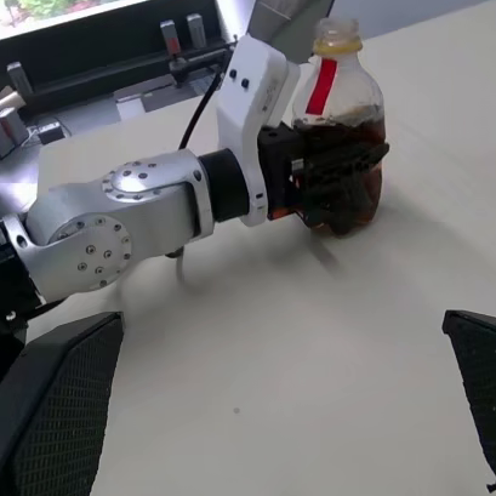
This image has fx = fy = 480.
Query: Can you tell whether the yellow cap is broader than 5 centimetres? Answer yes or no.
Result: No.
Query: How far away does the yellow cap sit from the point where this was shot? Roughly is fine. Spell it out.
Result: Thirty-two centimetres.
